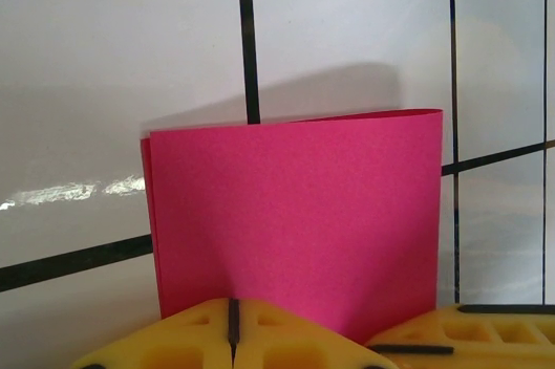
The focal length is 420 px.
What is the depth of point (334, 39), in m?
0.114
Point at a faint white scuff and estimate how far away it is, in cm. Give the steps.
Location: (129, 186)
Opposite edges: (4, 201), (144, 183)
Size in pixels = sqrt((144 - 4)**2 + (201 - 183)**2) = 141 px
True size ~ 2.5 cm
Depth = focal length * true size / size in pixels = 420 * 2.5 / 141 = 7.4 cm
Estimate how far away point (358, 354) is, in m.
0.067
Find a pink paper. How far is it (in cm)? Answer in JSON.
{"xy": [308, 217], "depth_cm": 9.9}
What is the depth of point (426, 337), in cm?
11.3
